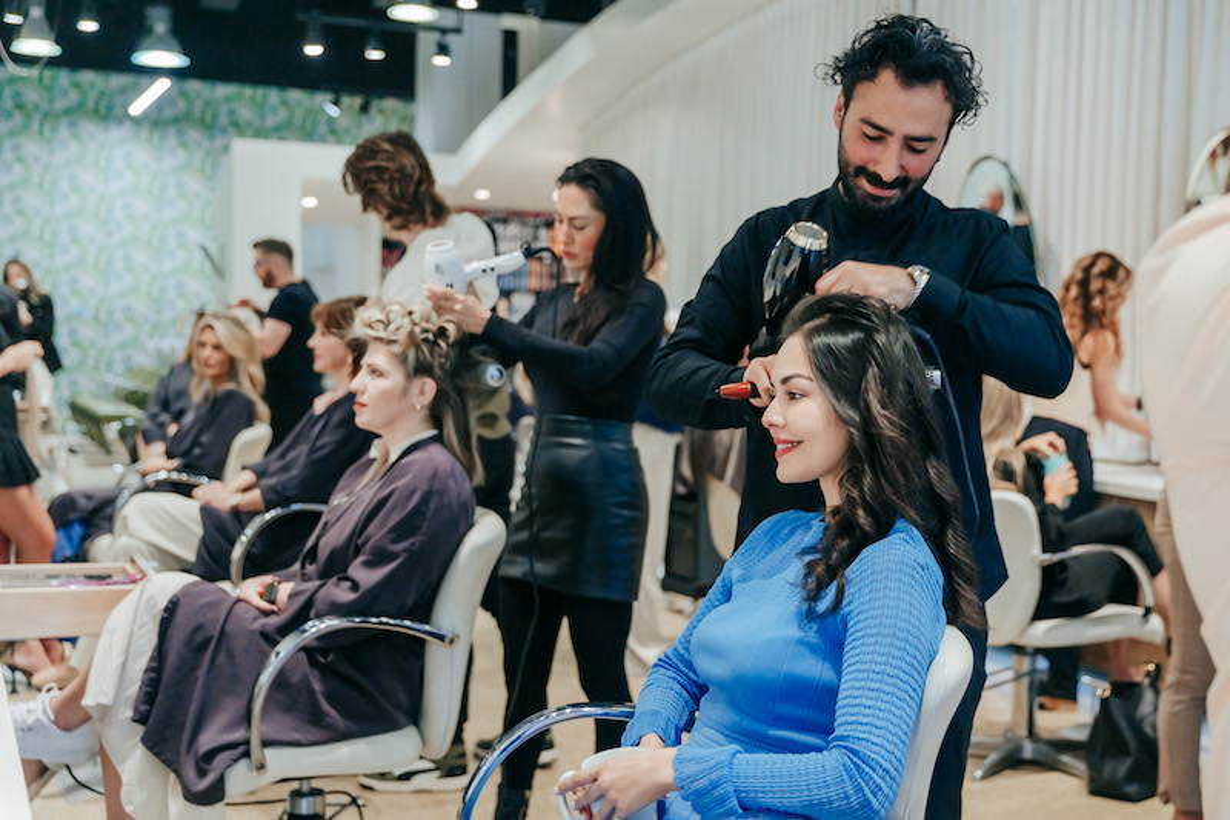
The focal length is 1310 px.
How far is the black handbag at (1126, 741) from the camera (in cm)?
322.7
